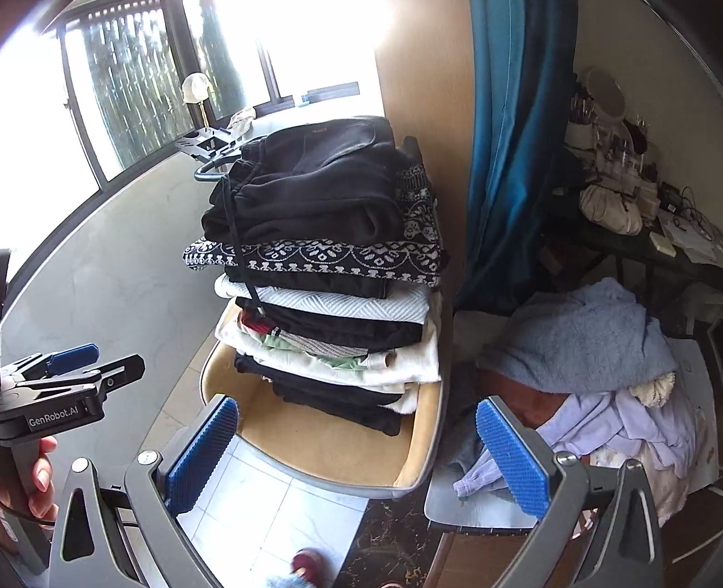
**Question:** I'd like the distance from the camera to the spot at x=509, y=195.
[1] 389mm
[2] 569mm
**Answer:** 1

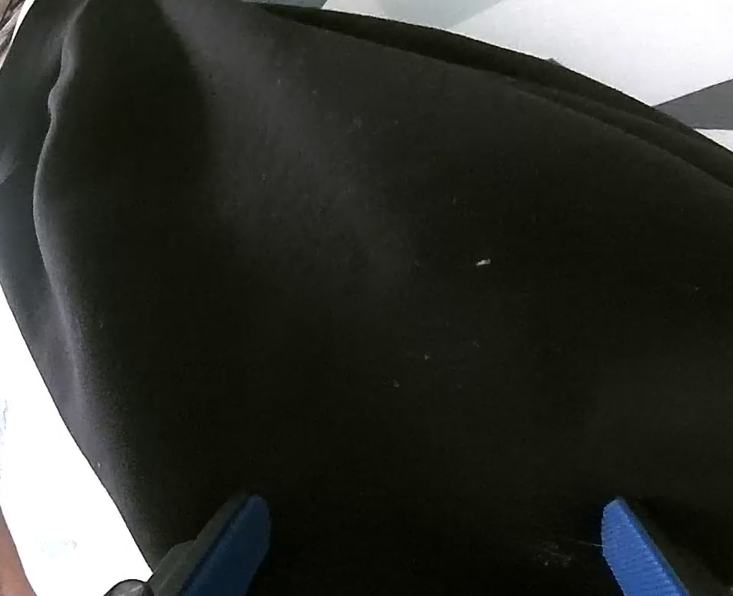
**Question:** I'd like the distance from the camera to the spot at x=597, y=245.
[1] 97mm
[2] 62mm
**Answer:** 1

